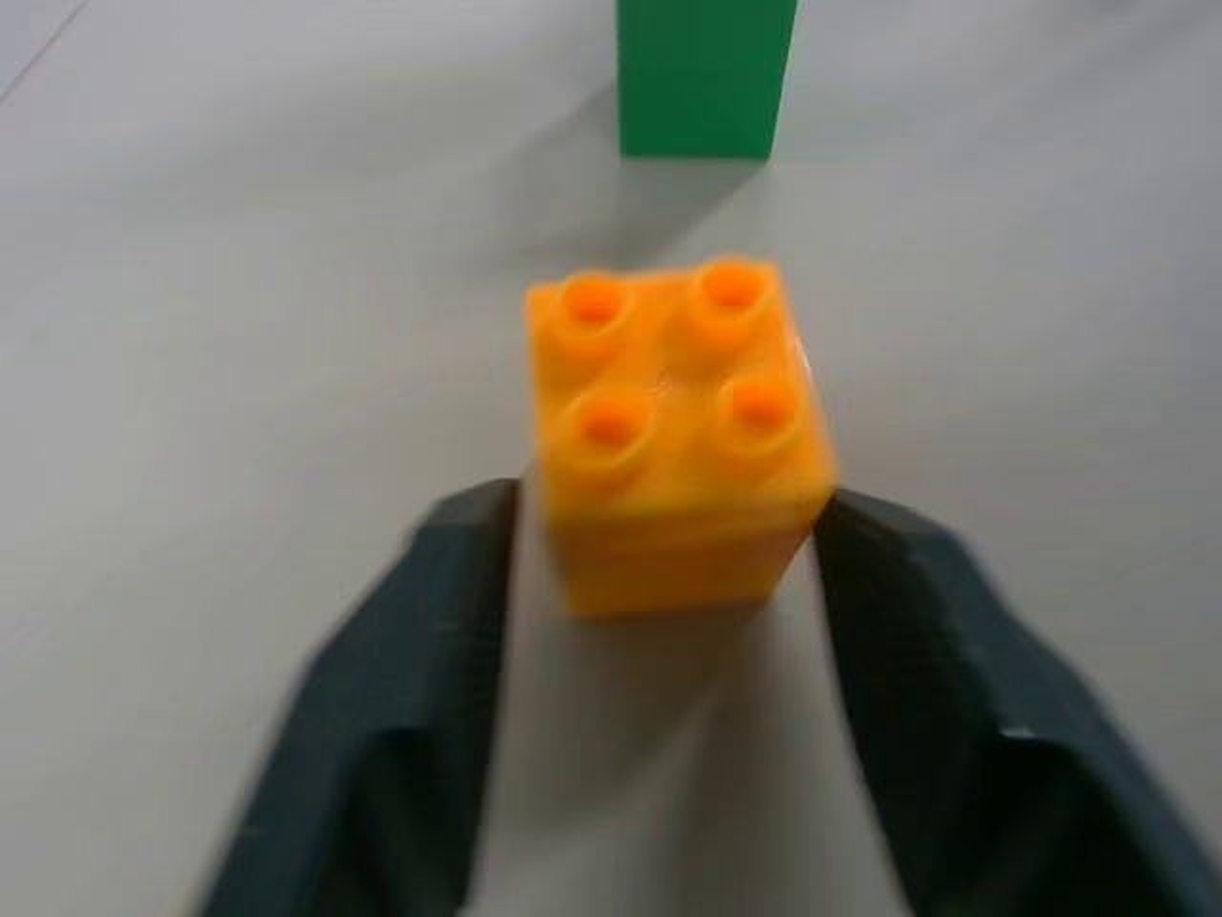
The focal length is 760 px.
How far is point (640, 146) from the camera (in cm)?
15.3
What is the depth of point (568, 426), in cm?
8.4
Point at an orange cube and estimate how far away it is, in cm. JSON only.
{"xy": [690, 467], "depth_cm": 8.3}
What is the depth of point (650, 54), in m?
0.135
